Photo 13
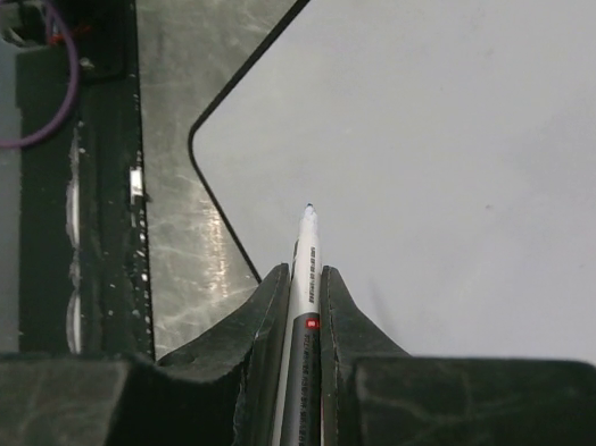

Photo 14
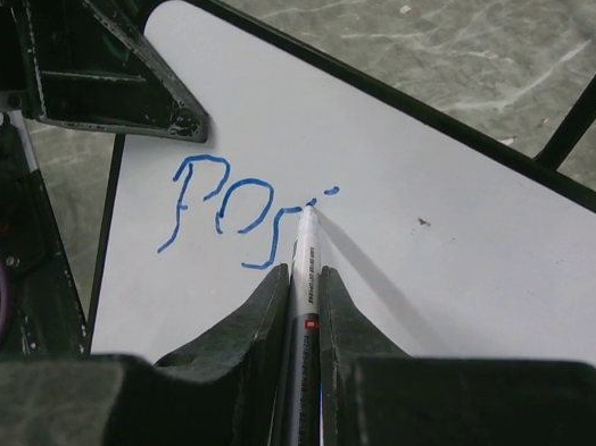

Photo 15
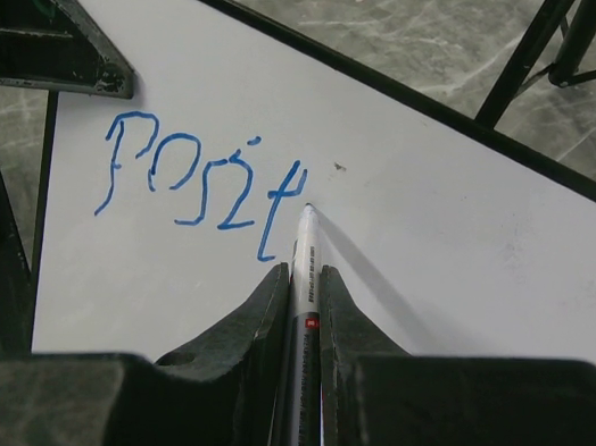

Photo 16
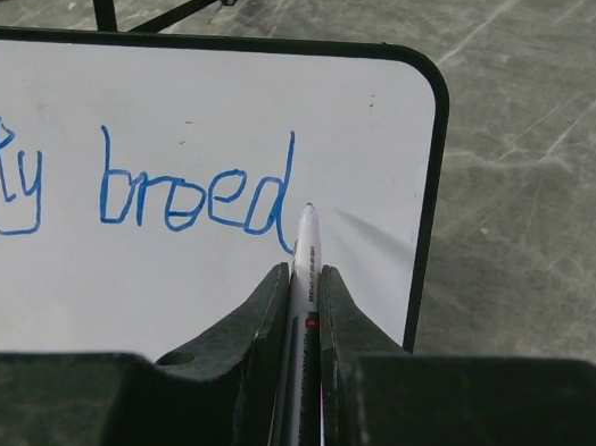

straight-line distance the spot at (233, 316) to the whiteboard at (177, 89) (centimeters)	14.0
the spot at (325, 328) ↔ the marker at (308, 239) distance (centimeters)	6.6
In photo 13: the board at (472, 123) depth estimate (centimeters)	23.2
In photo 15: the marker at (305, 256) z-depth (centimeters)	15.1
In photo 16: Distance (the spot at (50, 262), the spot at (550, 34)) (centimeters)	39.6
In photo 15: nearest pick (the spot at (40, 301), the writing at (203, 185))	writing at (203, 185)
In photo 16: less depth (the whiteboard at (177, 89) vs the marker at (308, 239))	marker
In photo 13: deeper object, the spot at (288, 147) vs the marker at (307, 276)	spot at (288, 147)
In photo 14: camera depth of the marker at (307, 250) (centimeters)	15.3
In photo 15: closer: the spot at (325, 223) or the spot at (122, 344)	spot at (325, 223)
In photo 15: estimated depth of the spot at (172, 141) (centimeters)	21.5
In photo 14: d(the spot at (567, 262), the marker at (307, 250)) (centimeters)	9.5
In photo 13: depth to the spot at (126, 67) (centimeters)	47.4
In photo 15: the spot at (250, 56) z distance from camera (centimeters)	18.6
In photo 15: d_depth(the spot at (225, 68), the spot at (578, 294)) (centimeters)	3.2
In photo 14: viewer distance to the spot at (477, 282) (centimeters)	17.3
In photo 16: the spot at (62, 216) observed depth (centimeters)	24.4
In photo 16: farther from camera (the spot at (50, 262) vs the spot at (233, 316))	spot at (50, 262)
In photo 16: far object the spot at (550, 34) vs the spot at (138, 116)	spot at (550, 34)
